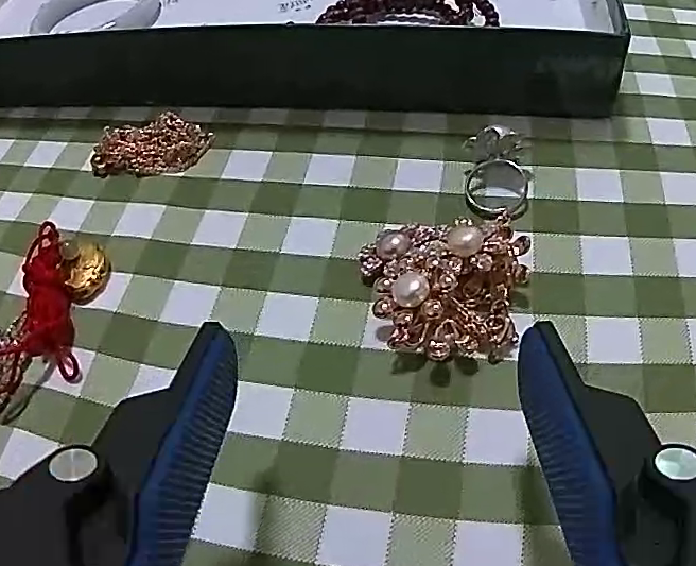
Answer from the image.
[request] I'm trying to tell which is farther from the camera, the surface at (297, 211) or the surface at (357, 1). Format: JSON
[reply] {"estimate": "surface at (357, 1)"}
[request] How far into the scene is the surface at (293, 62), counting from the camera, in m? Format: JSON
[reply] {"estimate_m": 0.213}
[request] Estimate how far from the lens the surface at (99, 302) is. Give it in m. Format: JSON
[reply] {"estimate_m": 0.185}
